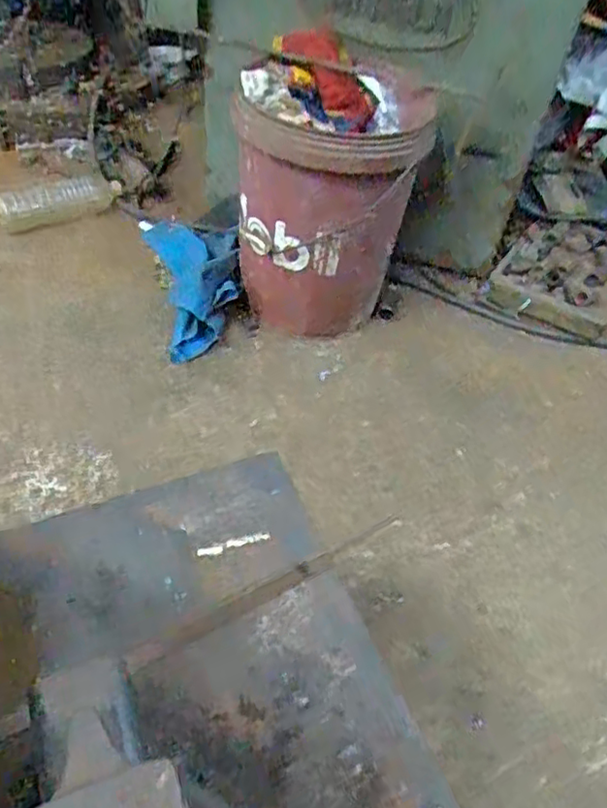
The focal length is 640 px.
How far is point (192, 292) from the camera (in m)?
1.168
